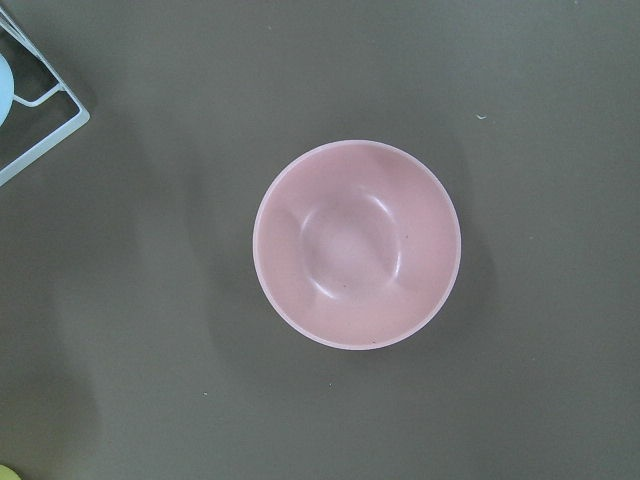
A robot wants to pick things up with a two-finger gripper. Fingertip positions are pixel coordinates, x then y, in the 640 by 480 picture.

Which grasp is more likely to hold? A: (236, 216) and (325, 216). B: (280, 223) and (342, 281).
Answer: A

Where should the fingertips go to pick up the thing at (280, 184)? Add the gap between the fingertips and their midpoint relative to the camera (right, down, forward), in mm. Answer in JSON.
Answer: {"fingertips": [[305, 146], [347, 237]], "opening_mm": 71, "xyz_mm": [4, -36, 325]}

